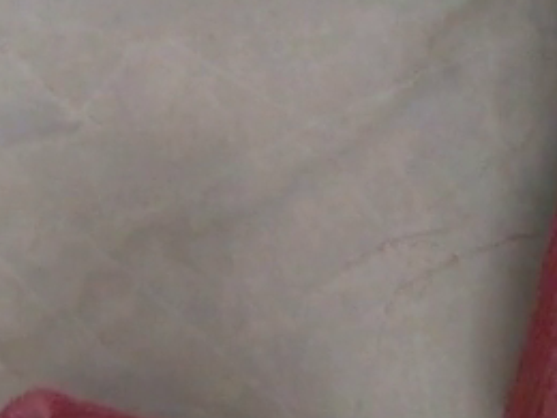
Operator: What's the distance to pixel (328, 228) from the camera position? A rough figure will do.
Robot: Approx. 13 centimeters.
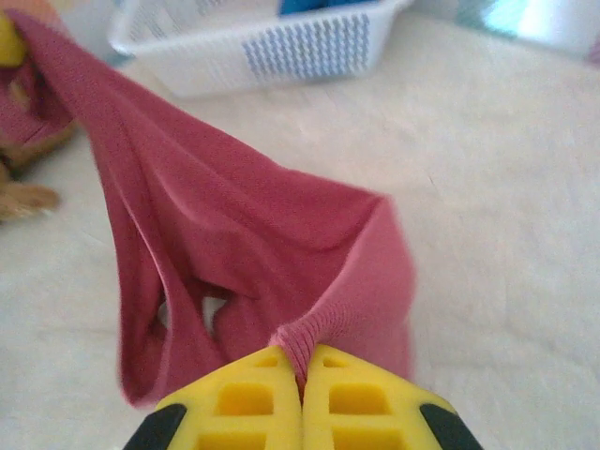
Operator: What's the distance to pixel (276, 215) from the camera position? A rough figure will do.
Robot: Approx. 28 centimeters.
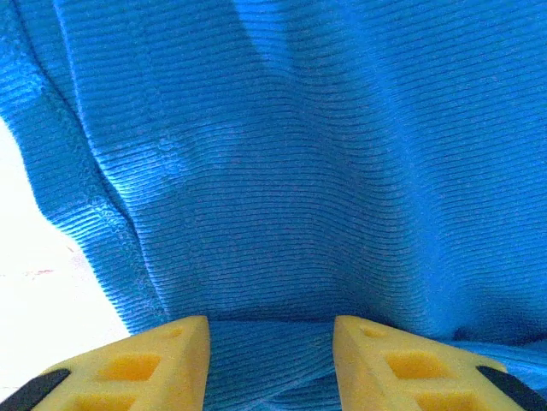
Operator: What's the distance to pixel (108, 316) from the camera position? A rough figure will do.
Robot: Approx. 11 centimeters.
